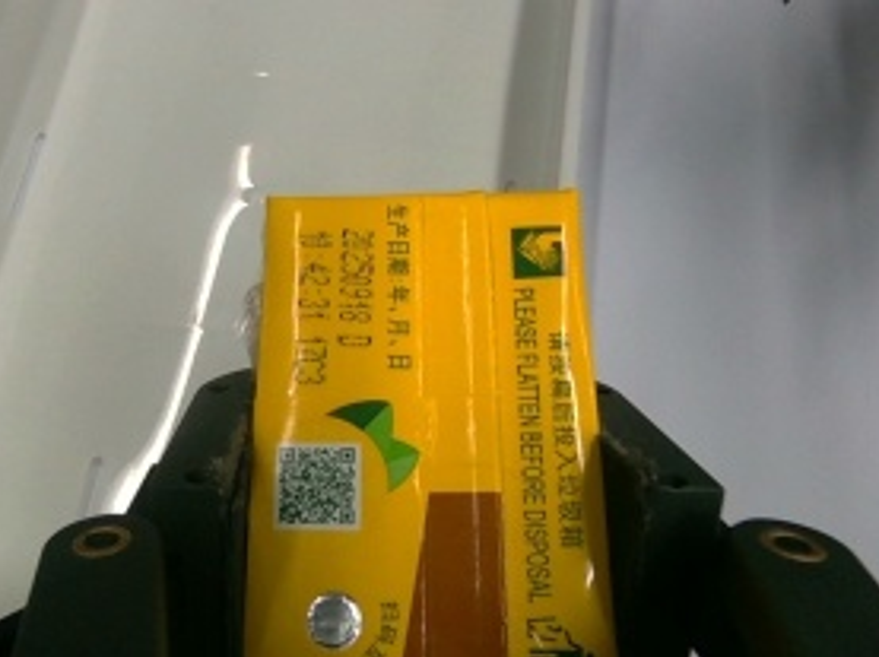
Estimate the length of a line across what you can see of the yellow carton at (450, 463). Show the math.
Actual size: about 4.2 cm
Opposite edges: (255, 463), (598, 463)
Size in pixels = 598 - 255 = 343 px
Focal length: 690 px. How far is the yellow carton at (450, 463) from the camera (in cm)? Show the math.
Depth = focal length * actual size / size in pixels = 690 * 4.2 / 343 = 8.4 cm
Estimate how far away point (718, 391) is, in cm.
21.3
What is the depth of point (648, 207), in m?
0.232
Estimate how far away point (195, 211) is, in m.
0.245
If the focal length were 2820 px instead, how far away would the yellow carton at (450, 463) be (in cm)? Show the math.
Depth = focal length * actual size / size in pixels = 2820 * 4.2 / 343 = 34.5 cm
